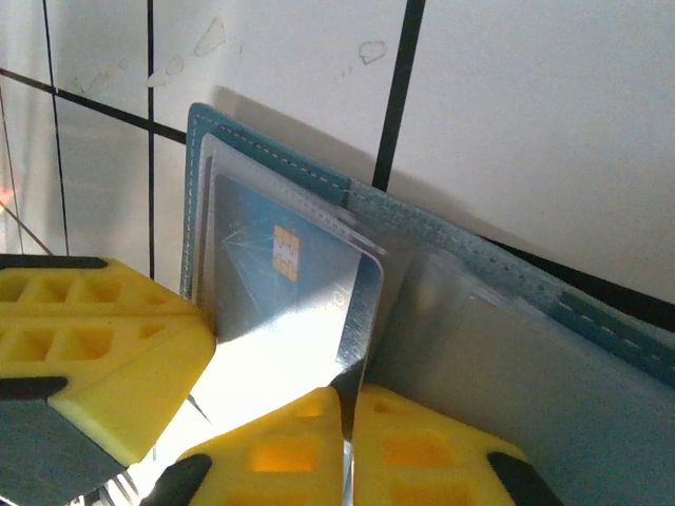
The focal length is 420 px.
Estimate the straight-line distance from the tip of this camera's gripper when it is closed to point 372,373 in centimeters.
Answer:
1.0

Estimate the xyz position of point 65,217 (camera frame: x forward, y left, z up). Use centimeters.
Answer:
(22.5, 14.8, 2.2)

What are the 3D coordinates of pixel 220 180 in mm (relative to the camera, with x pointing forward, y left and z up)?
(108, 30, 20)

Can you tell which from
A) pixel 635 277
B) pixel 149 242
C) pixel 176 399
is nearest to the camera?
pixel 635 277

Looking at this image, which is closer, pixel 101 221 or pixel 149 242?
pixel 149 242

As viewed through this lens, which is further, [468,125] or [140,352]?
[140,352]

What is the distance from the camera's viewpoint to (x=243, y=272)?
0.112 metres

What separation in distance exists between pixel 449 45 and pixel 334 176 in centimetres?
3.2

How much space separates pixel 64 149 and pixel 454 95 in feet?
0.682

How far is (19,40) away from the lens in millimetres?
220

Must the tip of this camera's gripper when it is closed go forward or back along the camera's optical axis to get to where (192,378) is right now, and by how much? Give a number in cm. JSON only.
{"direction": "forward", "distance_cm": 2.7}

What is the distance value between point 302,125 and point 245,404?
0.287ft

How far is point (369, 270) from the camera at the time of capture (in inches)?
3.24

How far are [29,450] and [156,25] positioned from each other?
12.4cm

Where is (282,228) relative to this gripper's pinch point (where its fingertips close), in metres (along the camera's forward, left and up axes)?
(0.003, 0.015, 0.041)

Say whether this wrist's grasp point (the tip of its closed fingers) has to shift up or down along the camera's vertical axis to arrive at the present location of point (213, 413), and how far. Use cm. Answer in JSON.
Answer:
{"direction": "down", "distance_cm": 2.3}

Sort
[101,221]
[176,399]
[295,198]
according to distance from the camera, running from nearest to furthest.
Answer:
[295,198] → [176,399] → [101,221]

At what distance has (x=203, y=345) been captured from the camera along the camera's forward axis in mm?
121

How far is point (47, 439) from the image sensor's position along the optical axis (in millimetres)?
95

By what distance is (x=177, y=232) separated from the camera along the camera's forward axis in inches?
5.78

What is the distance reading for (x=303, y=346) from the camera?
0.103 metres

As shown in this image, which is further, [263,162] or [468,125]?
[263,162]

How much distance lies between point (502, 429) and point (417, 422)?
0.017 meters

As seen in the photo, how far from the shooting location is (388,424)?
72 millimetres

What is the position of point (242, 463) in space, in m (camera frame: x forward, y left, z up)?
(0.063, 0.014, -0.031)

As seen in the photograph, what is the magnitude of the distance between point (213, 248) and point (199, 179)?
0.019 meters

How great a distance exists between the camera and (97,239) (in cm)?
20.1
